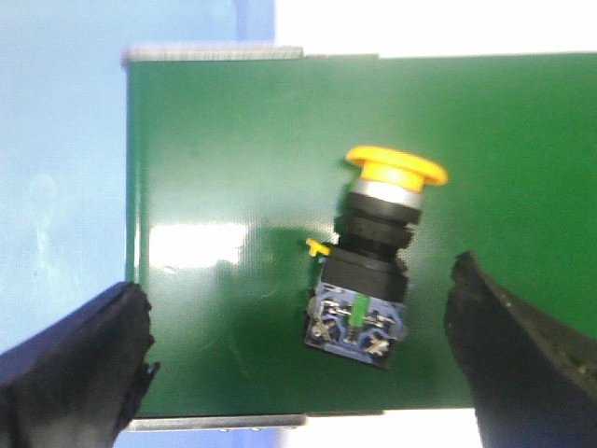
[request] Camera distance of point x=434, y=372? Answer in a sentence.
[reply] The camera is separated from point x=434, y=372 by 190 millimeters.
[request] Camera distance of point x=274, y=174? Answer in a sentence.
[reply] The camera is separated from point x=274, y=174 by 195 millimeters.
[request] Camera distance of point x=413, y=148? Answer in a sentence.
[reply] The camera is separated from point x=413, y=148 by 197 millimeters.
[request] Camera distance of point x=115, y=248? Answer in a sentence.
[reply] The camera is separated from point x=115, y=248 by 257 millimeters.
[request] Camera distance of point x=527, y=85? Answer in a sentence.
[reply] The camera is separated from point x=527, y=85 by 198 millimeters.
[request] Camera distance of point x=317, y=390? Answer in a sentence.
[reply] The camera is separated from point x=317, y=390 by 189 millimeters.
